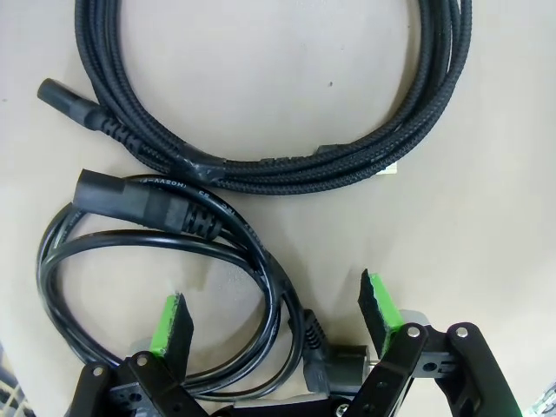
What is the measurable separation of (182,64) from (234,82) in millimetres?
24

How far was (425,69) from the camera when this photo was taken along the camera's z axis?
10.9 cm

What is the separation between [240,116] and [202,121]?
0.016 meters

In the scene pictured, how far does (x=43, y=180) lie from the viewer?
0.134m

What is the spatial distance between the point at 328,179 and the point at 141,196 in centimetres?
7.3

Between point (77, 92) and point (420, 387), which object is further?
point (420, 387)

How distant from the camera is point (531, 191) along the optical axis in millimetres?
141

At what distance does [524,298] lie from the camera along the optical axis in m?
0.171

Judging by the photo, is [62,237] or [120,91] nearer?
[120,91]

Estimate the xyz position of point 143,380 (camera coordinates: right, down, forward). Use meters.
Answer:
(-0.042, 0.051, 0.082)

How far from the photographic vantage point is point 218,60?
0.118 m

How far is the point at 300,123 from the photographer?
128mm

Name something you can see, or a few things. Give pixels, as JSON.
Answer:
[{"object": "braided cable", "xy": [287, 165]}, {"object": "smooth cable", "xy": [156, 234]}]

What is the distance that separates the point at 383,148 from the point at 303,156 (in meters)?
0.034

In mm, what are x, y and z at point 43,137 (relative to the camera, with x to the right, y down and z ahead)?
(-120, -39, 126)

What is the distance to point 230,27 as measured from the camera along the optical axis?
112 mm

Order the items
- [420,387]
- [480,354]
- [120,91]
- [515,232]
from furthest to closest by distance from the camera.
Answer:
1. [420,387]
2. [515,232]
3. [120,91]
4. [480,354]

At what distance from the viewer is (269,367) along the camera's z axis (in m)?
0.182
